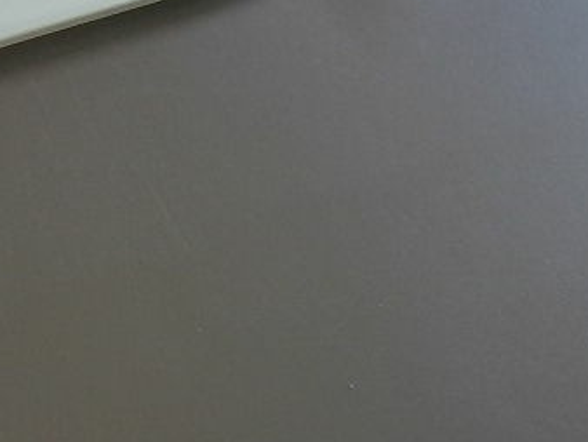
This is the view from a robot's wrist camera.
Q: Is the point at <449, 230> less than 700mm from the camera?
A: yep
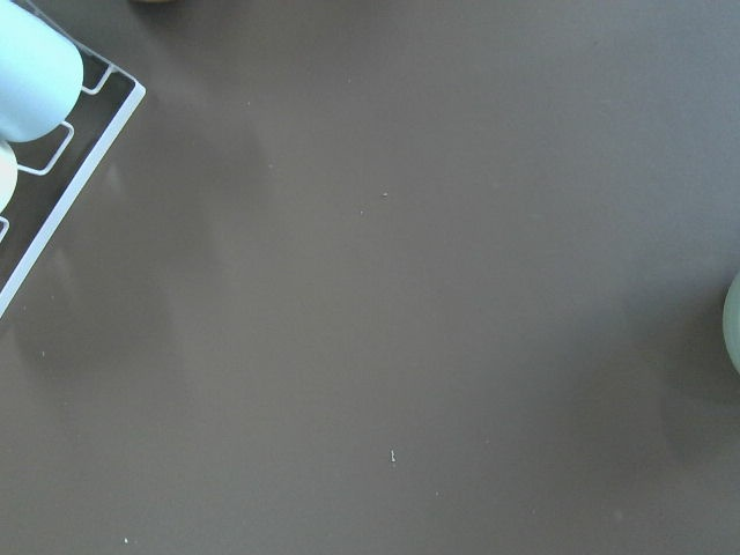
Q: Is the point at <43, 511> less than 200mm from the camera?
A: nope
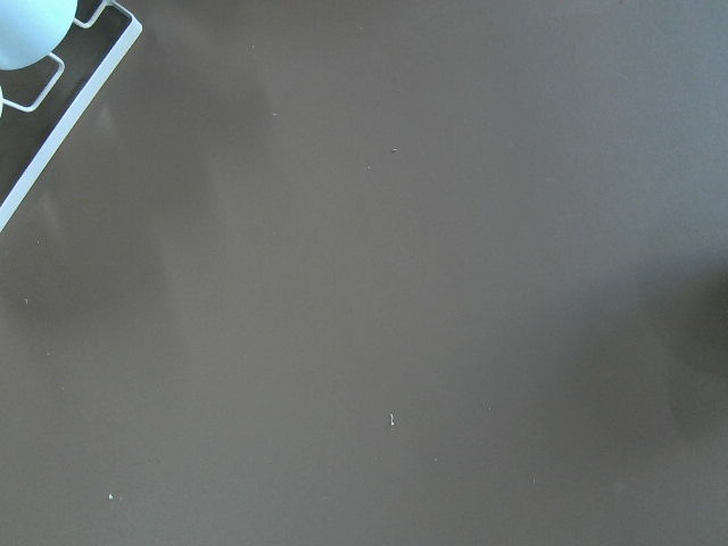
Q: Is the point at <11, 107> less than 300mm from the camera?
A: nope
